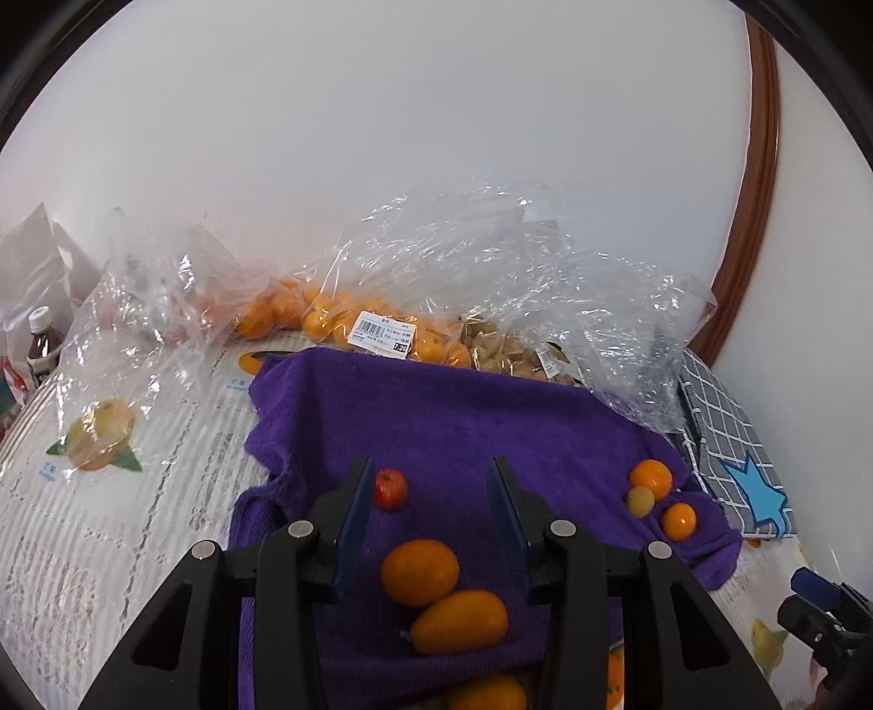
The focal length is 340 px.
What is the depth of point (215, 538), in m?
0.13
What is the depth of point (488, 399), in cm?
27.5
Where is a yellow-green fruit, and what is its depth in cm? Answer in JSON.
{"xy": [640, 500], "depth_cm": 21.0}
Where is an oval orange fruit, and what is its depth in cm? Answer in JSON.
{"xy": [460, 621], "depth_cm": 10.8}
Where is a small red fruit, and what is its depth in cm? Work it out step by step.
Pixel: (390, 489)
Endpoints: (391, 469), (391, 512)
Apparent span = 512 − 469 = 43 px
Physical span ≈ 2.3 cm
Distance = focal length × physical span / apparent span = 340 × 2.3 / 43 = 18.2 cm
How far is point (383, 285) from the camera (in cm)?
32.8
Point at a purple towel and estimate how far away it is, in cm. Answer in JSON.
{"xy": [437, 415], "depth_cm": 25.9}
